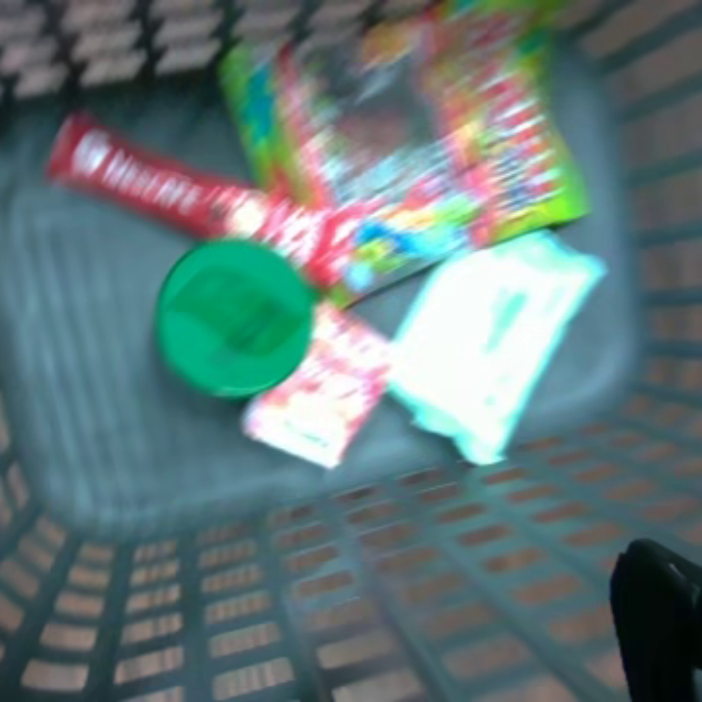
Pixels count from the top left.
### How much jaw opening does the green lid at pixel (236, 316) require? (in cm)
6 centimeters

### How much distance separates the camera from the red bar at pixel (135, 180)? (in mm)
311 millimeters

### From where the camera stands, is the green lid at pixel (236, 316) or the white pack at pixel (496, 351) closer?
the green lid

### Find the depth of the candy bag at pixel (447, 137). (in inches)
13 inches

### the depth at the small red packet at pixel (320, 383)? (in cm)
32 centimeters

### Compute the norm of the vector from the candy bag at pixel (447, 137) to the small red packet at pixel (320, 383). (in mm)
140 millimeters

